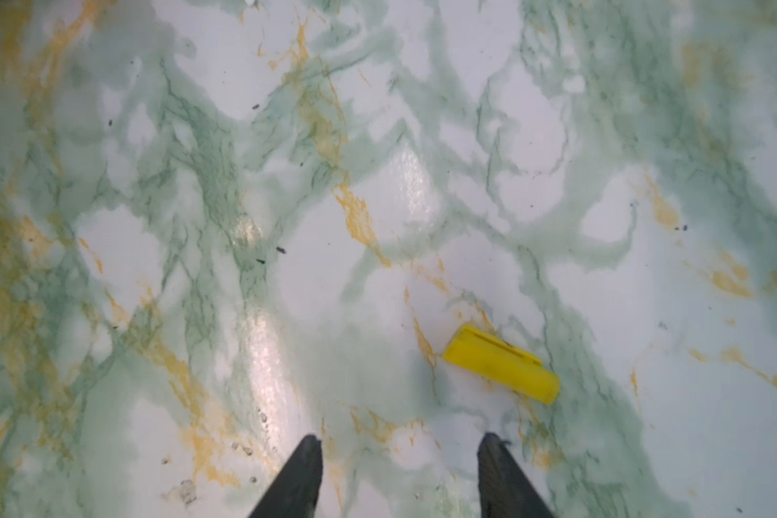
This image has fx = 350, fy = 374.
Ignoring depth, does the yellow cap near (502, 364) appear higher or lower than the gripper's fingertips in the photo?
higher
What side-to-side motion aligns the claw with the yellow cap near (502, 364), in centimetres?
right: 4
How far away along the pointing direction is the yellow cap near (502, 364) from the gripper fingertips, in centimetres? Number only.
4
